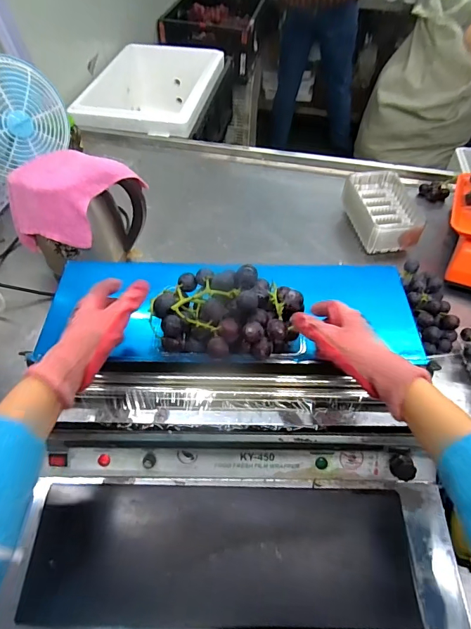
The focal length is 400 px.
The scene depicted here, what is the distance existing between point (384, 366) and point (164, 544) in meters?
0.284

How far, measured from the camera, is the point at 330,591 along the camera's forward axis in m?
0.397

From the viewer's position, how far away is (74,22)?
46.19 inches

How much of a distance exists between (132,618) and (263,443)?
205 mm

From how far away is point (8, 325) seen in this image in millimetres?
737

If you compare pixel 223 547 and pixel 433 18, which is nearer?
pixel 223 547

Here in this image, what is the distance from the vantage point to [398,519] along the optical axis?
1.412 feet

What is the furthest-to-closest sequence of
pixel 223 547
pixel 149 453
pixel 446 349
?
pixel 446 349 > pixel 149 453 > pixel 223 547

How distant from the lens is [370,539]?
0.422 metres

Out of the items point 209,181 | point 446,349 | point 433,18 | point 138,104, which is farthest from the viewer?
point 433,18

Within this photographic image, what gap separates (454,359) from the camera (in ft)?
2.292

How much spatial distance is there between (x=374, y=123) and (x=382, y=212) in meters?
1.707

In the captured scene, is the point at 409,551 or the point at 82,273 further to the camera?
the point at 82,273

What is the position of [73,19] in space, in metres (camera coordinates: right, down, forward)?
(-0.470, -0.856, 1.168)

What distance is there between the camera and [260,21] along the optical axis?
2.343 metres

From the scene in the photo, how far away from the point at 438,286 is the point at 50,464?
26.37 inches

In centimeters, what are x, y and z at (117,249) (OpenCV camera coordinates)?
(-22.1, -12.2, 75.5)

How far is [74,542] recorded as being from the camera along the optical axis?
16.26 inches

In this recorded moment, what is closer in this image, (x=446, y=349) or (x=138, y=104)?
(x=446, y=349)

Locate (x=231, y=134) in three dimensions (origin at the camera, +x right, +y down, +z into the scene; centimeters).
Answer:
(-2.0, -93.5, 208.6)

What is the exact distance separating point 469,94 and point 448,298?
1842 millimetres

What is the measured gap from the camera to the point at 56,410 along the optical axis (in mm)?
346

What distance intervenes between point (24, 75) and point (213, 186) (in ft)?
1.477
